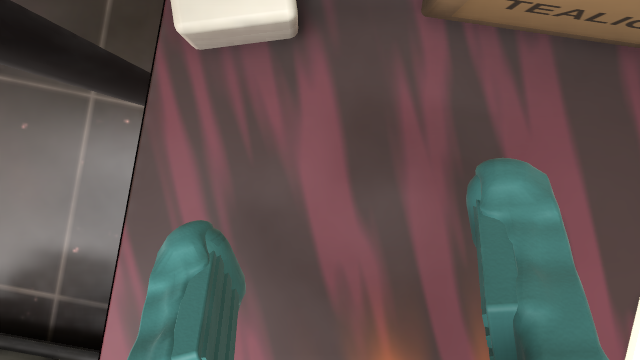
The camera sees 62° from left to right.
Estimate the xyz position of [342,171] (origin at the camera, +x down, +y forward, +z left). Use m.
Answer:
(-0.003, 0.183, -0.008)

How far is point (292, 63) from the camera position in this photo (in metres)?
0.18

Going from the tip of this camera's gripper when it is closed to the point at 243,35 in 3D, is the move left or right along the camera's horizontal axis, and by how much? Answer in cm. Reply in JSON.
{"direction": "left", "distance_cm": 3.0}

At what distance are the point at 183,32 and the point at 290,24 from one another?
0.103 feet

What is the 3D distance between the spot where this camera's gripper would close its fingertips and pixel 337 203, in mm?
61

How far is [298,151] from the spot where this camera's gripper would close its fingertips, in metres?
0.07

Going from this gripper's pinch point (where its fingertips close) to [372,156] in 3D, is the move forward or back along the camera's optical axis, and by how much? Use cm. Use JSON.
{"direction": "forward", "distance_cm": 6.0}

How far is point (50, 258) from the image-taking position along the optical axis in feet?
2.55

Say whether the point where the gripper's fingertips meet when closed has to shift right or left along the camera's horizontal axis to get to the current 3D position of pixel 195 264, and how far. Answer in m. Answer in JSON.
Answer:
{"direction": "left", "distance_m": 0.033}

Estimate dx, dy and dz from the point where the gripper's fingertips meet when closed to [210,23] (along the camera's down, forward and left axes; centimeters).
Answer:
(-5.7, 2.9, 3.8)

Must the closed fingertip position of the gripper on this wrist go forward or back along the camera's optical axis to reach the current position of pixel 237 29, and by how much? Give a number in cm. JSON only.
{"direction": "forward", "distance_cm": 3.3}

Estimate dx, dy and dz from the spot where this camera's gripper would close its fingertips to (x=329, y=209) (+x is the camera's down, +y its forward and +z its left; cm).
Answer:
(-0.2, 6.1, 0.3)

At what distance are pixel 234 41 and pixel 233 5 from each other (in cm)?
2.0

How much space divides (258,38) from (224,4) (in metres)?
0.02

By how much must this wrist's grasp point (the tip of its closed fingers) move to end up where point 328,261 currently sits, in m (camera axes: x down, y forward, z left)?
(0.016, 0.062, 0.004)

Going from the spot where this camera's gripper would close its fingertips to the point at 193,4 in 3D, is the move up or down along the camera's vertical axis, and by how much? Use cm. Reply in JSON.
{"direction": "up", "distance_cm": 6.2}

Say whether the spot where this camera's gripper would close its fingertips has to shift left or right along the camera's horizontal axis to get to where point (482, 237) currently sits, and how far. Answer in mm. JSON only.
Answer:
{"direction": "right", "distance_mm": 23}

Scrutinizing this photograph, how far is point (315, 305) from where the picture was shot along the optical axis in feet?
0.61

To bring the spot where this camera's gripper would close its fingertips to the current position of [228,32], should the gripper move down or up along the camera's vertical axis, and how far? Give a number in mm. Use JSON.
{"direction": "up", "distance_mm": 56}

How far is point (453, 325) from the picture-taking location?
0.612 feet
